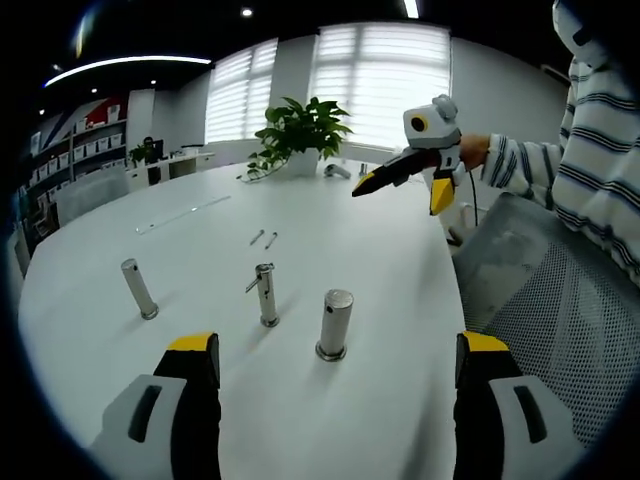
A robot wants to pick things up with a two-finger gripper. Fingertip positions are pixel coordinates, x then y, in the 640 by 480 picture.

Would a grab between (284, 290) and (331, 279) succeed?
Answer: No

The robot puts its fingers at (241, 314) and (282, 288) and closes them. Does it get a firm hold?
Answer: Yes

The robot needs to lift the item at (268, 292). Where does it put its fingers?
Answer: [[242, 285], [292, 309]]

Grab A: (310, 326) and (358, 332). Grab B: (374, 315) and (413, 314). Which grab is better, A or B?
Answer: A

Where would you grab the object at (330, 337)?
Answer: [[292, 339], [373, 317]]

